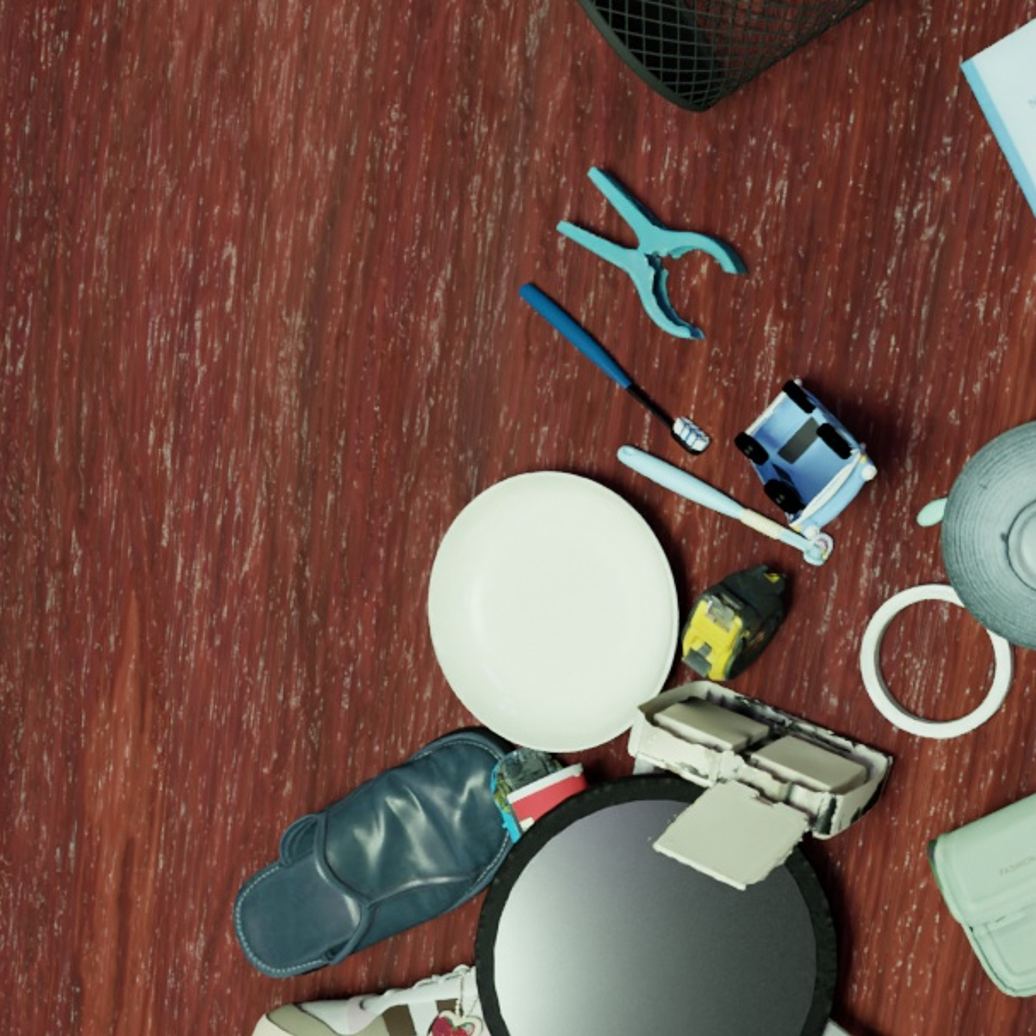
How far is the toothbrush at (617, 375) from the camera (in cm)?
100.8
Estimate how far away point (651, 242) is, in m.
0.963
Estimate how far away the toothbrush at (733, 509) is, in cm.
98.8
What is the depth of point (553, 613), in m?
1.011
